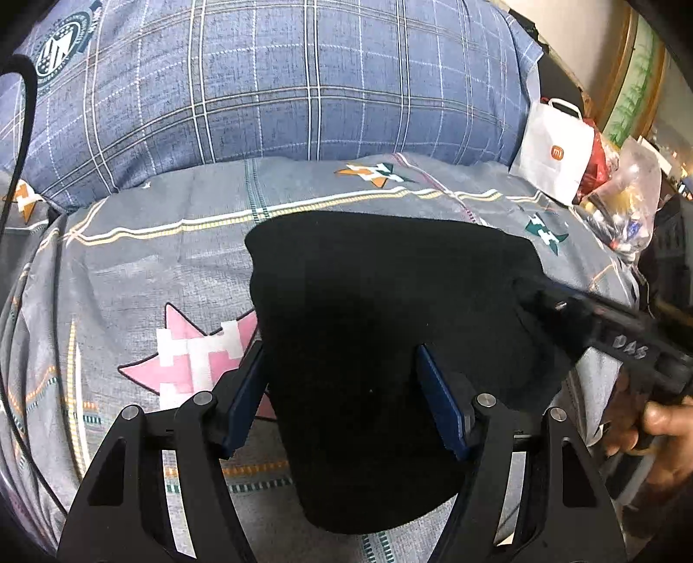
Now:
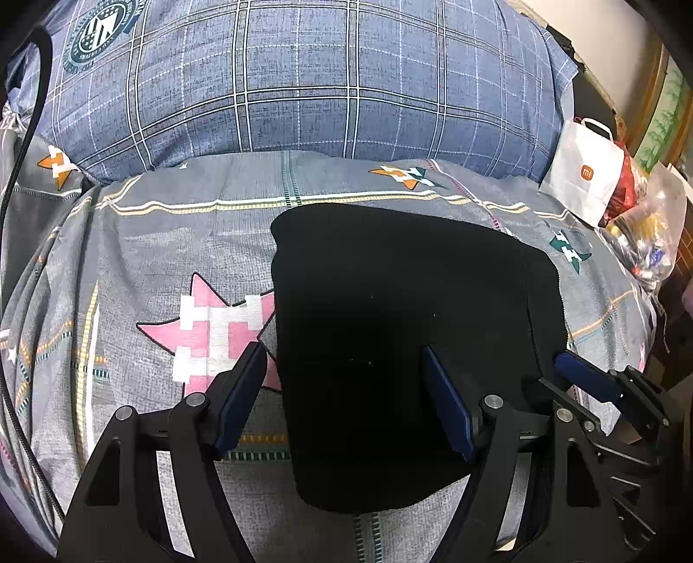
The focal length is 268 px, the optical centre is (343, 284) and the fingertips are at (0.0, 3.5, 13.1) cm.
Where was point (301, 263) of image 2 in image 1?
[282, 276]
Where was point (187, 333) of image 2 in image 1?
[169, 369]
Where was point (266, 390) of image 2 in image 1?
[256, 420]
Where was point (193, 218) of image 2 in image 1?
[160, 242]
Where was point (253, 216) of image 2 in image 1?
[220, 234]
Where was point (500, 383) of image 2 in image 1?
[492, 382]
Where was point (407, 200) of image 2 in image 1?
[377, 199]
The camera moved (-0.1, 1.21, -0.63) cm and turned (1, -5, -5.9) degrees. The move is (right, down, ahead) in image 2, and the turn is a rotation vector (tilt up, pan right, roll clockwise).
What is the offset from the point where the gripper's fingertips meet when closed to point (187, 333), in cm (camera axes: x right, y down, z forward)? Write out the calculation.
Match in image 1: (169, 369)
Lens distortion: too large to triangulate
Depth by eye: about 14.4 cm
Right of the camera: about -9.7 cm
Down from the camera: about 3.1 cm
Offset = (right, down, depth) - fingertips = (-9.7, 3.1, 14.4) - (0.0, 3.5, 13.1) = (-9.7, -0.4, 1.3) cm
Between the fingers? no
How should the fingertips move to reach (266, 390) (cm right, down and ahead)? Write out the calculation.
Match in image 1: (256, 420)
Lens distortion: too large to triangulate
Depth by eye: about 13.2 cm
Right of the camera: about -4.2 cm
Down from the camera: about 5.7 cm
Offset = (right, down, depth) - fingertips = (-4.2, 5.7, 13.2) - (0.0, 3.5, 13.1) = (-4.2, 2.2, 0.1) cm
Between the fingers? no
